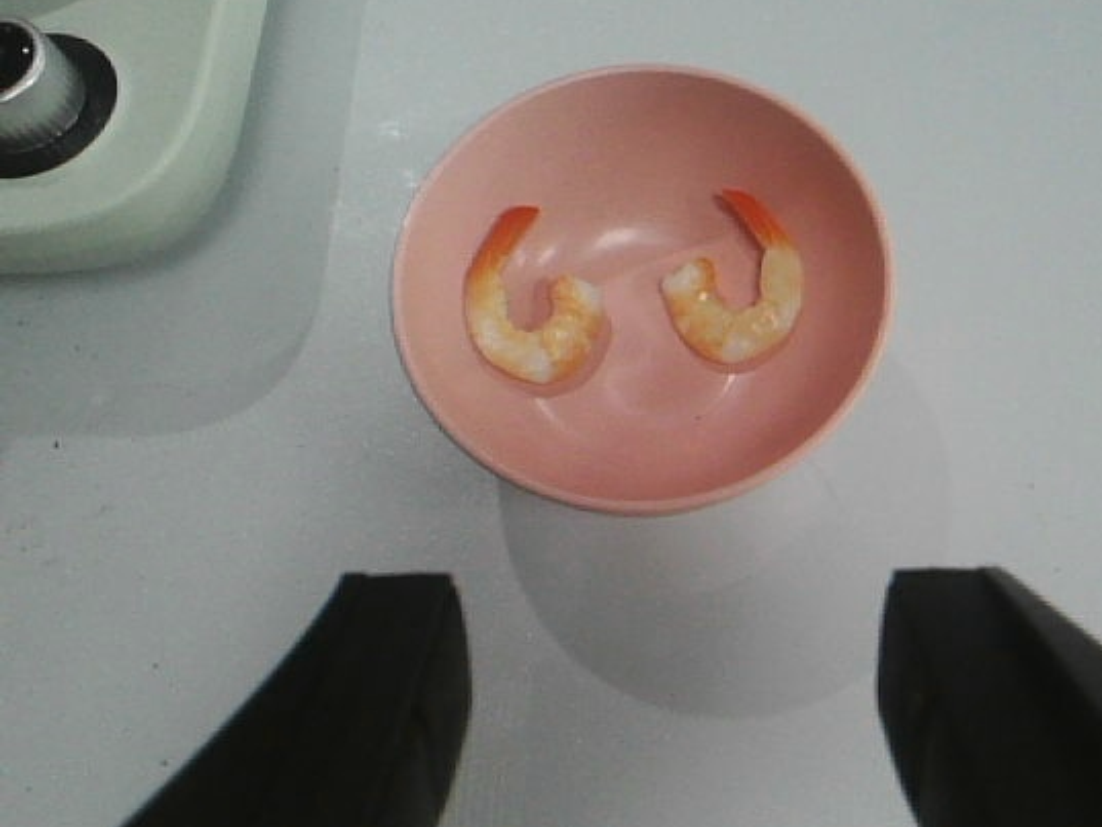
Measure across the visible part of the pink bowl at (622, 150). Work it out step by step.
Actual span ≈ 13.5 cm
Edge pixels: (474, 454), (807, 122)
Span in pixels = √((807 - 474)² + (454 - 122)²) = 470 px
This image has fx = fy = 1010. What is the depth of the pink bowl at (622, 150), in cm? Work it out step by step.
Depth = focal length × actual span / span in pixels = 1010 × 13.5 / 470 = 29.0 cm
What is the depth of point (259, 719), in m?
0.09
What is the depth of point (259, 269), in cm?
34.5
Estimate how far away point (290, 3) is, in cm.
39.0
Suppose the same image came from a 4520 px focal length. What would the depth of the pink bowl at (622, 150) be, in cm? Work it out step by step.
Depth = focal length × actual span / span in pixels = 4520 × 13.5 / 470 = 129.8 cm
